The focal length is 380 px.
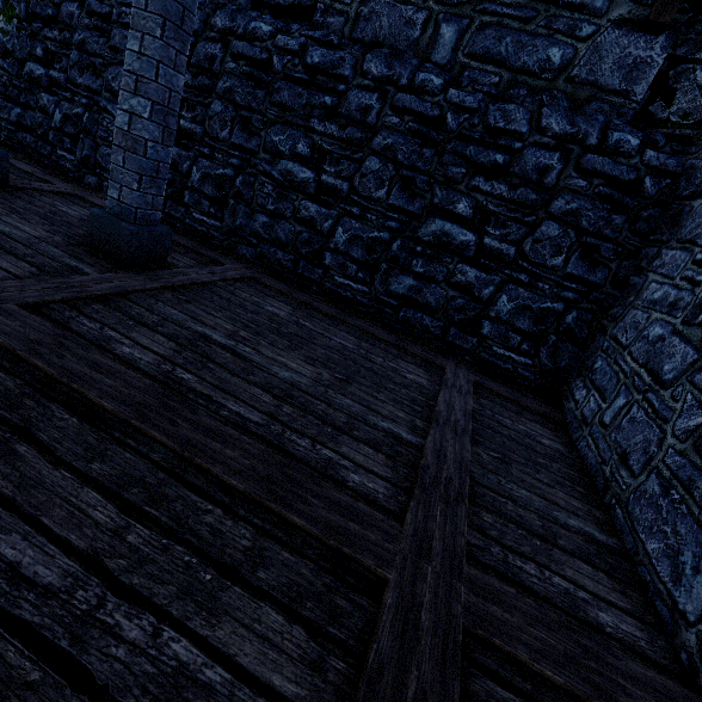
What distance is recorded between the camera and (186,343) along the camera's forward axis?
274cm

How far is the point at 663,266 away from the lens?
12.3 ft

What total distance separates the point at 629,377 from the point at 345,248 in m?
3.35

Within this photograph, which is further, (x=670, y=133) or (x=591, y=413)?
(x=670, y=133)

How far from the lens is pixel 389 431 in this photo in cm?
267

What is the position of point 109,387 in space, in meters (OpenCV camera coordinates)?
(-1.26, 0.19, 1.96)

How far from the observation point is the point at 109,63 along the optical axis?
224 inches

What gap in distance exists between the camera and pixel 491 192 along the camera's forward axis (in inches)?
176

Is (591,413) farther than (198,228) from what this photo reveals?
No

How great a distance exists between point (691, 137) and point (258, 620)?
5694 millimetres

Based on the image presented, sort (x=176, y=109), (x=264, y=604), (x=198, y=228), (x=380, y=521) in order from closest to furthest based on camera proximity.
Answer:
(x=264, y=604) → (x=380, y=521) → (x=176, y=109) → (x=198, y=228)

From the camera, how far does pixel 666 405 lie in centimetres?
275

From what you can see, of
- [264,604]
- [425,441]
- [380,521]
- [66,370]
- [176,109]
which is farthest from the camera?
[176,109]

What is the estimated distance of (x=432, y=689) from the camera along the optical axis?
4.09ft

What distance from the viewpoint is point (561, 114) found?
4285 millimetres

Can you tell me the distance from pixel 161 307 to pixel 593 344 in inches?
179

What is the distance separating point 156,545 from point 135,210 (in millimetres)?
3299

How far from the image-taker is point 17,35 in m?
6.47

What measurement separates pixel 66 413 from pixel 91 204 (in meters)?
4.80

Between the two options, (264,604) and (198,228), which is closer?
(264,604)

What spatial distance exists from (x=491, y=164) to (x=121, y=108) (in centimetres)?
377

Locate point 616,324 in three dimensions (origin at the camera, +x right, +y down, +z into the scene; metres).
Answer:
(2.82, -0.29, 4.14)

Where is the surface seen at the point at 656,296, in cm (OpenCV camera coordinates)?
(282, -50, 361)
